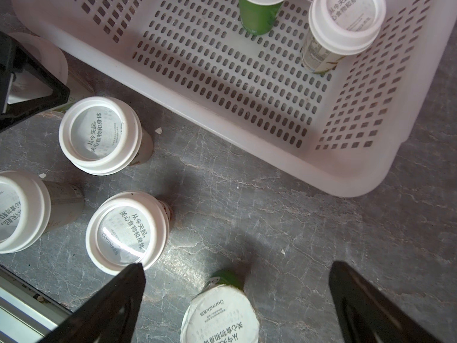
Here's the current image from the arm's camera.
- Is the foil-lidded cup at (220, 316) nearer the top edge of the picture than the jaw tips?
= no
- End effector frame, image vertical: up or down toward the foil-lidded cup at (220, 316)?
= down
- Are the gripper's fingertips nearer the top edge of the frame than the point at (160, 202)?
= no
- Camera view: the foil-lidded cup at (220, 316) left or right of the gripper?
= left
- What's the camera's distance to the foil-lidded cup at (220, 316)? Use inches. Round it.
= 7
